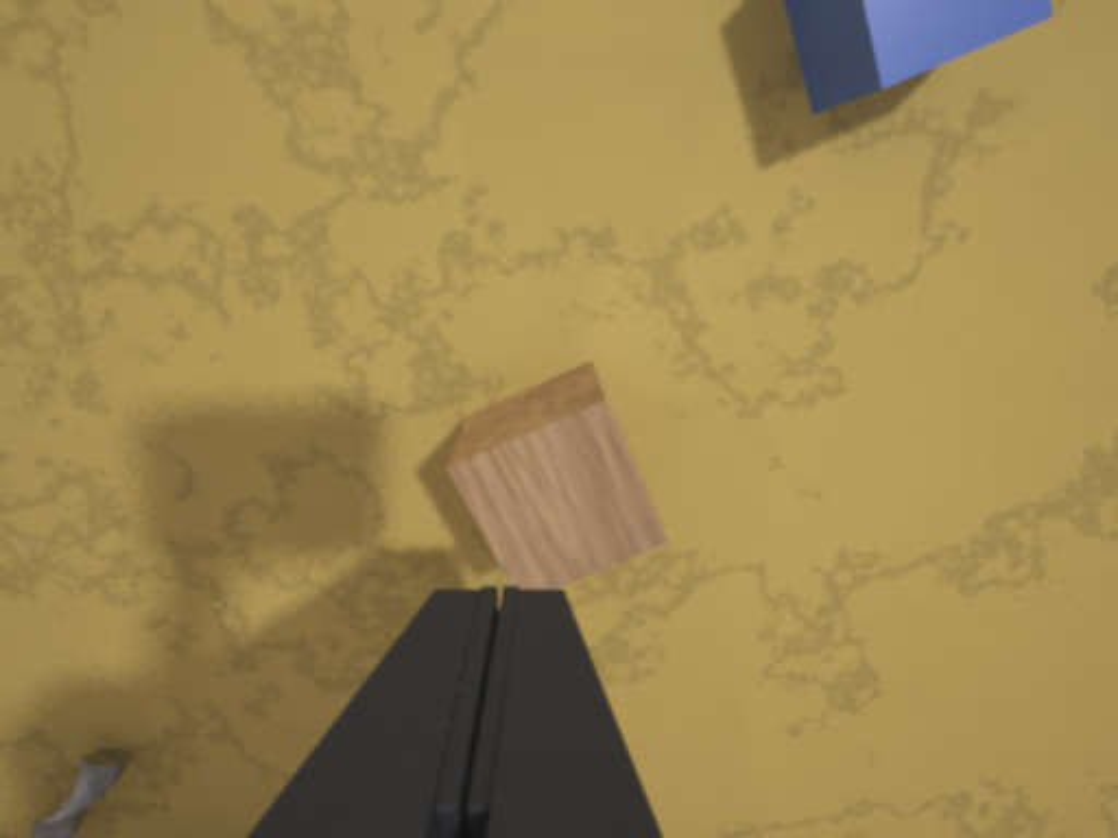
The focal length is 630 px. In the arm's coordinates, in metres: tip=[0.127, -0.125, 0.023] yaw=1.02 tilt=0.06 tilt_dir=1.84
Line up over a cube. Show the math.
Cube: at (555, 483)
Spot straight below the gripper: (509, 556)
Gap right in the image: about 0.008 m
Gap up in the image: about 0.014 m
Image right, in the arm's axes = (cos(yaw), sin(yaw)) = (cos(1.02), sin(1.02)) = (0.523, 0.852)
Image up, in the arm's axes = (-sin(yaw), cos(yaw)) = (-0.852, 0.523)
Move = gap right * image right + gap up * image up = 0.008 * (0.523, 0.852) + 0.014 * (-0.852, 0.523) = (-0.008, 0.014) m
Goal = tip + move = (0.127, -0.125) + (-0.008, 0.014) = (0.119, -0.111) m
Distance to move = sqrt((-0.008)^2 + 0.014^2) = 0.016 m
Lined up before moving (within 0.02 m)? 0.016 < 0.02, so yes
